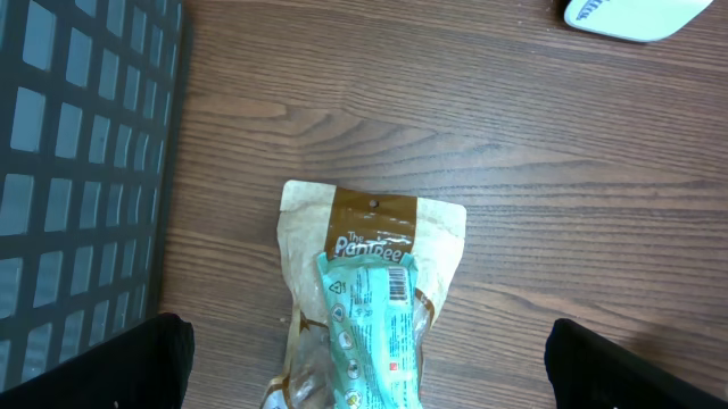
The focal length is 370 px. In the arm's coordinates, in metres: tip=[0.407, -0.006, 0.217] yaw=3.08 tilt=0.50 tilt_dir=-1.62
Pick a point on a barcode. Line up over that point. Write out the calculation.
Barcode: at (398, 272)
Going straight down, the gripper lands at: (365, 260)
Offset right in the image ≈ 0.025 m
Offset up in the image ≈ -0.009 m
Image right, in the arm's axes = (cos(yaw), sin(yaw)) = (cos(3.08), sin(3.08)) = (-0.998, 0.062)
Image up, in the arm's axes = (-sin(yaw), cos(yaw)) = (-0.062, -0.998)
Move = offset right × image right + offset up × image up = 0.025 × (-0.998, 0.062) + (-0.009) × (-0.062, -0.998) = (-0.024, 0.011) m
Target = tip + move = (0.407, -0.006) + (-0.024, 0.011) = (0.383, 0.005) m
Length of the move = √((-0.024)² + 0.011²) = 0.026 m
Lined up before moving (within 0.02 m)? 0.026 ≥ 0.02, so no
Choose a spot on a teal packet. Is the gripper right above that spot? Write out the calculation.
Teal packet: at (367, 282)
Going straight down, the gripper lands at: (365, 260)
Offset right in the image ≈ 0.002 m
Offset up in the image ≈ -0.015 m
Image right, in the arm's axes = (cos(yaw), sin(yaw)) = (cos(3.08), sin(3.08)) = (-0.998, 0.062)
Image up, in the arm's axes = (-sin(yaw), cos(yaw)) = (-0.062, -0.998)
Move = offset right × image right + offset up × image up = 0.002 × (-0.998, 0.062) + (-0.015) × (-0.062, -0.998) = (-0.001, 0.015) m
Target = tip + move = (0.407, -0.006) + (-0.001, 0.015) = (0.406, 0.009) m
Length of the move = √((-0.001)² + 0.015²) = 0.015 m
Lined up (within 0.02 m)? 0.015 < 0.02, so yes
